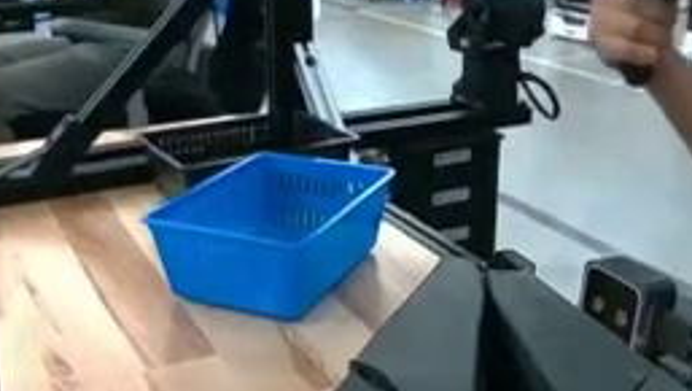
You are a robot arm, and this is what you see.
### Which of the two, the point at 230,303 or the point at 308,49, is further from the camera?
A. the point at 230,303
B. the point at 308,49
B

### Given the point at 275,87 and the point at 160,214, return the one farther from the camera.
A. the point at 275,87
B. the point at 160,214
A

### What depth does the camera see the point at 160,195 at?
A. 0.436 m
B. 0.757 m
B

### Distance of the point at 534,33 relative to the point at 230,303?
A. 0.835 m
B. 0.302 m
C. 0.502 m
D. 0.182 m
C

